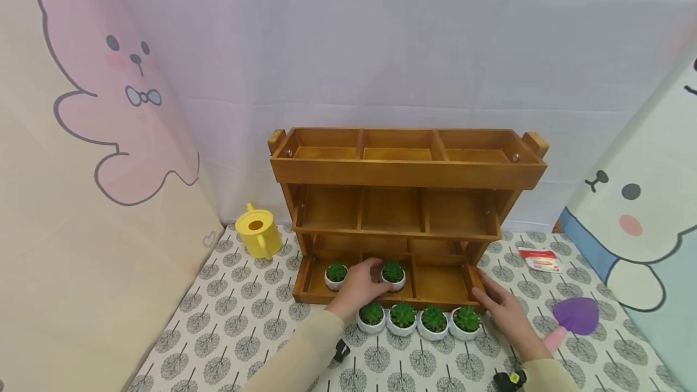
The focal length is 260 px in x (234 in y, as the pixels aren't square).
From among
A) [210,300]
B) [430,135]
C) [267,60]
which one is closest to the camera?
[430,135]

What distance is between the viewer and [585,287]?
600 millimetres

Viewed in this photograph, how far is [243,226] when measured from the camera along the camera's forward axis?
25.54 inches

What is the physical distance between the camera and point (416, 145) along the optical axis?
485mm

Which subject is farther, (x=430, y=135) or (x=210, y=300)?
(x=210, y=300)

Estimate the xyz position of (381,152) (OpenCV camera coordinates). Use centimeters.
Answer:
(5.9, -8.9, 48.0)

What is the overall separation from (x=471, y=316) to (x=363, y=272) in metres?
0.227

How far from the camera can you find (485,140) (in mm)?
467

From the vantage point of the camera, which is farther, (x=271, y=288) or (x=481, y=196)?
(x=271, y=288)

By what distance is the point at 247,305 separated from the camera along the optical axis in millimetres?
605

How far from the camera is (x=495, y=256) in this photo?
67.6 centimetres

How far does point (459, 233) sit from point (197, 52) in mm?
667

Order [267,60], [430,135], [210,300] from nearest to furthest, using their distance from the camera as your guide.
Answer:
[430,135] → [267,60] → [210,300]

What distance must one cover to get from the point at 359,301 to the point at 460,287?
271 millimetres

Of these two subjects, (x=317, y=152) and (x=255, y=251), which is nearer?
(x=317, y=152)

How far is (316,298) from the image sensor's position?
581 millimetres

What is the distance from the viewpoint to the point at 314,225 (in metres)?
0.542

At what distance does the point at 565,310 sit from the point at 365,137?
589 millimetres

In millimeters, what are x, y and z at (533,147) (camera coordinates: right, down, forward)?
(275, -81, 391)

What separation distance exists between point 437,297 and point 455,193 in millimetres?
252

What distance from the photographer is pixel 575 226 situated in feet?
2.280

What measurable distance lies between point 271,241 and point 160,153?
326 mm

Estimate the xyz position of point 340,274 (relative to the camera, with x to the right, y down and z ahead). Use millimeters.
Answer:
(-23, 199, 592)
